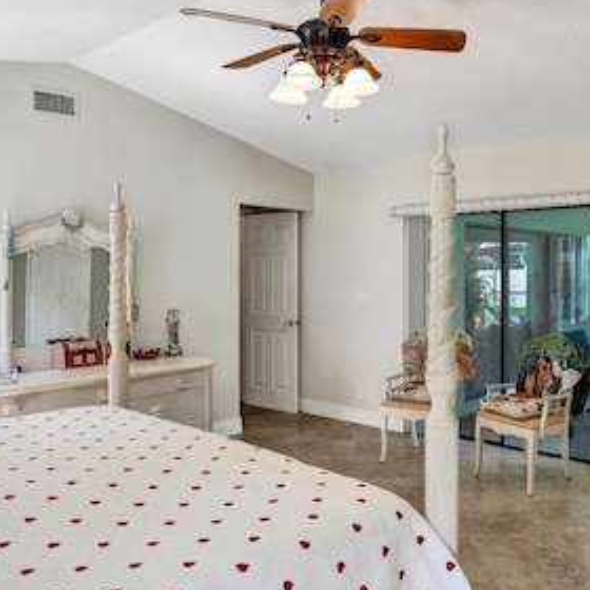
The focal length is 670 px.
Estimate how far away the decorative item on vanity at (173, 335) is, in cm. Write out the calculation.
Edge pixels: (174, 308), (173, 356)
True size ≈ 37.7 cm
Size in the image = sqrt((174 - 173)^2 + (356 - 308)^2) = 48 px
Depth = focal length * true size / size in the image = 670 * 37.7 / 48 = 526.2 cm
